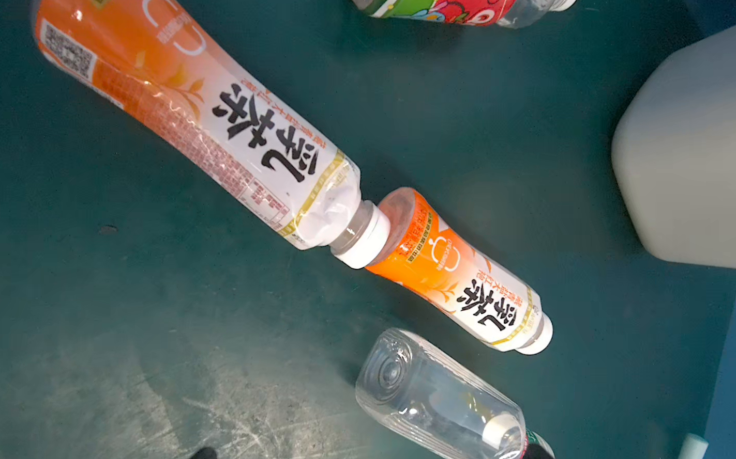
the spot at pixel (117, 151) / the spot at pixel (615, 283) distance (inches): 19.9
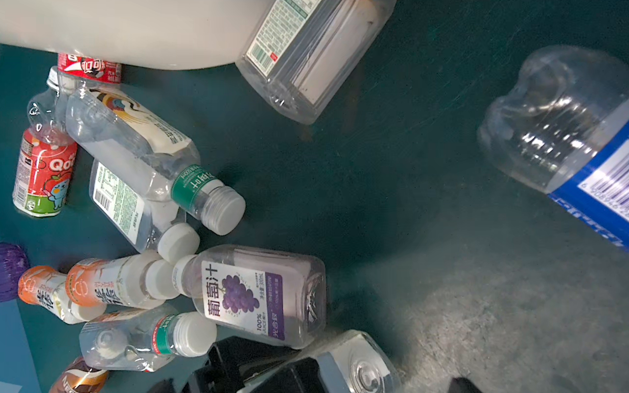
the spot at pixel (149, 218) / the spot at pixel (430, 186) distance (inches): 10.7
